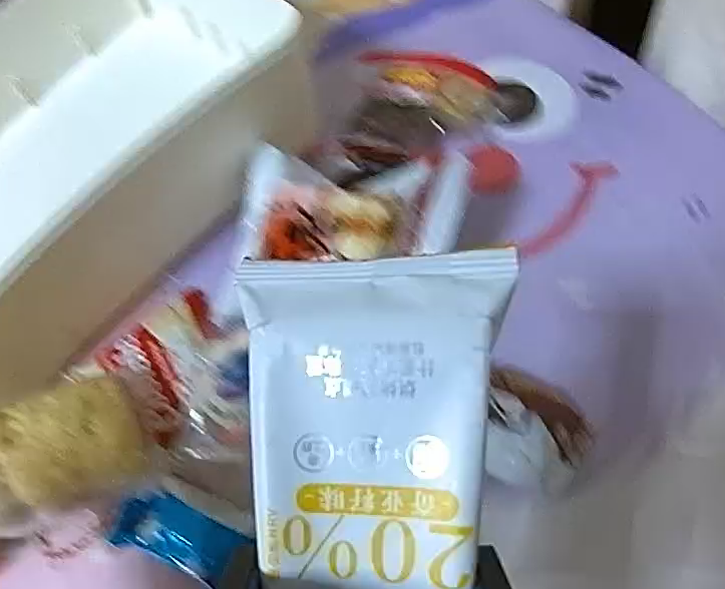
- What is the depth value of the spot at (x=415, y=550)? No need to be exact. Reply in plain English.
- The camera is separated from the spot at (x=415, y=550) by 10cm.
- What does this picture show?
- It shows a gripper holding a white and yellow snack packet above a purple cartoon-printed surface scattered with other wrapped snacks, beside a white container.
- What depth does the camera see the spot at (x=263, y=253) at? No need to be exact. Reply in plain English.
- From the viewpoint of this photo, the spot at (x=263, y=253) is 28cm away.
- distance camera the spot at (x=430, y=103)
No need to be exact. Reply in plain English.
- Along the camera's viewing axis, the spot at (x=430, y=103) is 33cm out.
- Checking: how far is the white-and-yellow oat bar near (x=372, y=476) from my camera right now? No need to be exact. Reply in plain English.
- From the lens, the white-and-yellow oat bar near (x=372, y=476) is about 11cm away.
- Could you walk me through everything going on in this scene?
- A white packet with yellow printing, including a large upside-down 20%, is held up close to the camera by a dark gripper. Behind it, several wrapped snacks in red, clear, blue and brown packaging are scattered on a purple surface with a cartoon face on it. A white plastic container sits at the upper left, and the background is somewhat blurred.
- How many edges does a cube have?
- Twelve edges
